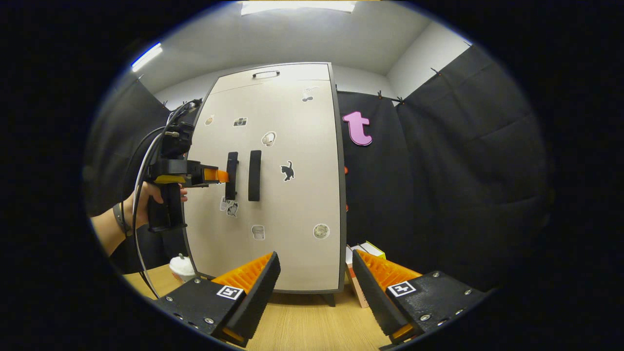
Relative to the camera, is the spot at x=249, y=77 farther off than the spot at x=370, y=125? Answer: No
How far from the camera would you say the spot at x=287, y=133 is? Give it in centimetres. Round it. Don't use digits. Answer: Forty-three centimetres
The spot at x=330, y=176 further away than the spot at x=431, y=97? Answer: No
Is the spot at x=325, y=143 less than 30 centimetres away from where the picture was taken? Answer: No
